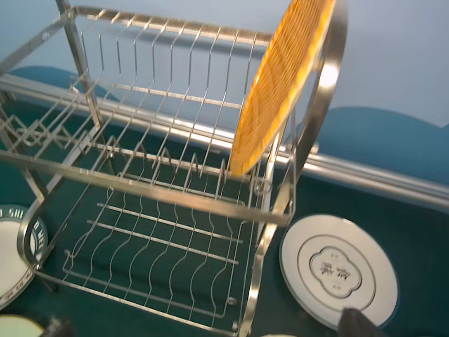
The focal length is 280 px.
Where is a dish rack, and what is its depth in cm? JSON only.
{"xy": [163, 237], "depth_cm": 52.9}
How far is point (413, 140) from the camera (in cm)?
52.1
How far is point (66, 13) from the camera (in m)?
0.36
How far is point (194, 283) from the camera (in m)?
0.48
